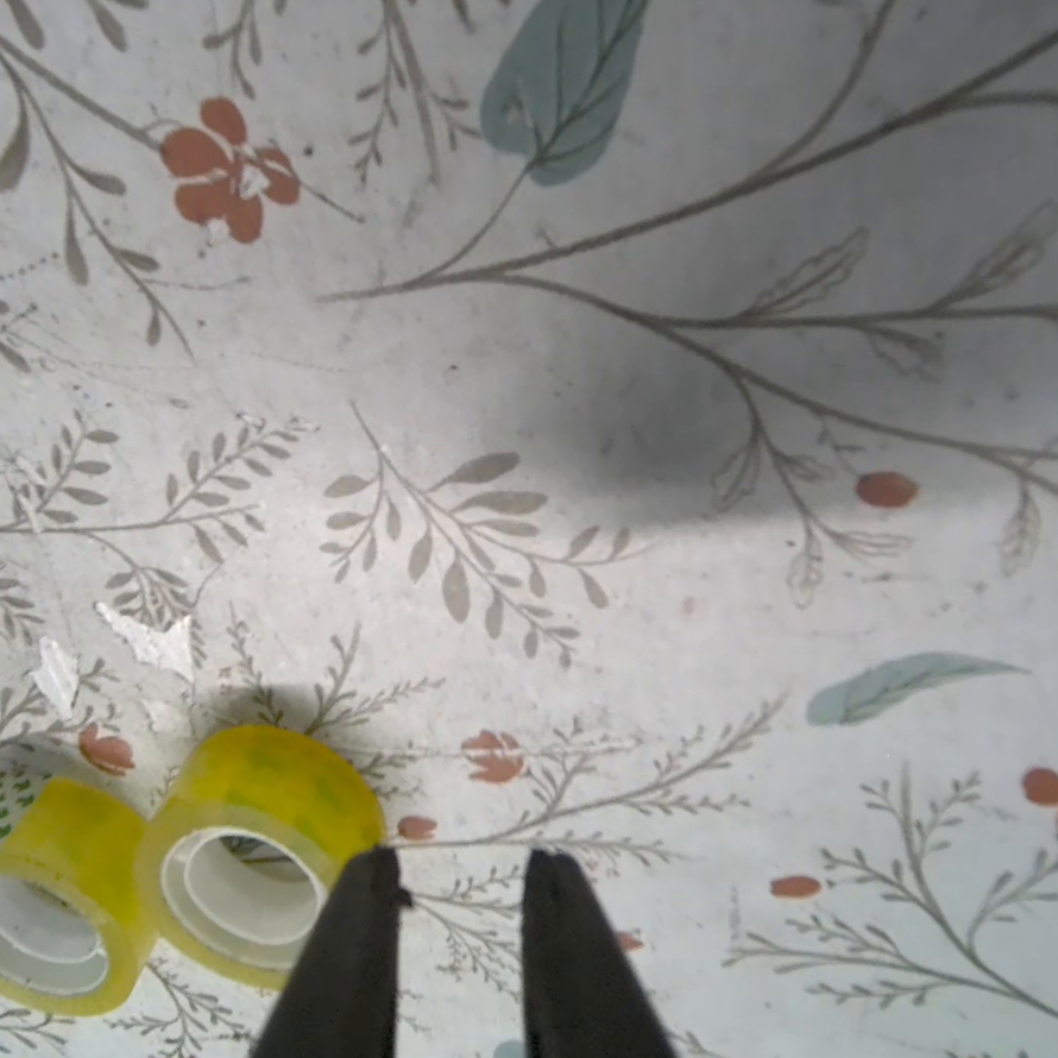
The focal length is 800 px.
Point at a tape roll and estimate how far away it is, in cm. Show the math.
Location: (269, 813)
Edges: (182, 950), (321, 744)
Size in pixels = √((321 − 182)² + (950 − 744)²) = 249 px
Real size ≈ 4.9 cm
Depth = focal length × real size / size in pixels = 800 × 4.9 / 249 = 15.7 cm
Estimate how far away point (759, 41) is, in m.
0.097
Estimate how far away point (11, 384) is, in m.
0.134
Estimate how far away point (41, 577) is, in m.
0.150
